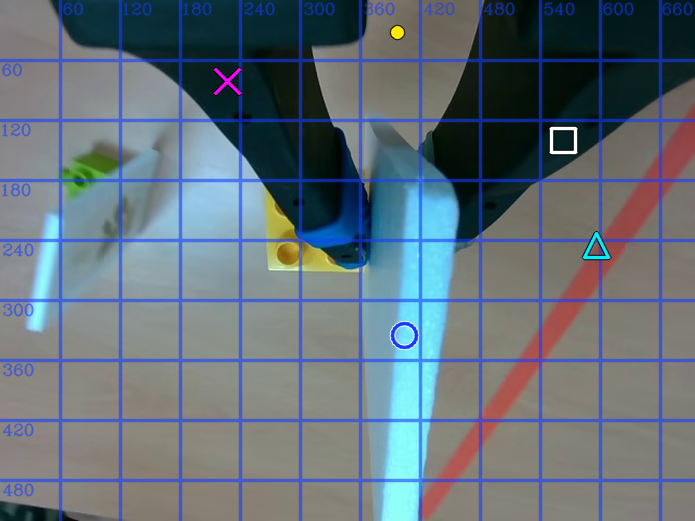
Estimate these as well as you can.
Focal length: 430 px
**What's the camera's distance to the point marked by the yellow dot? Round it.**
0.22 metres.

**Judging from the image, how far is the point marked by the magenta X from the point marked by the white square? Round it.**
0.05 metres.

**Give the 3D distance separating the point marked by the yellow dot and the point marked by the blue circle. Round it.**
0.20 metres.

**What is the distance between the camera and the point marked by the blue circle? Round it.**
0.07 metres.

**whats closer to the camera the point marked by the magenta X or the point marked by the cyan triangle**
The point marked by the magenta X.

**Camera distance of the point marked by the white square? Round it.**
0.07 metres.

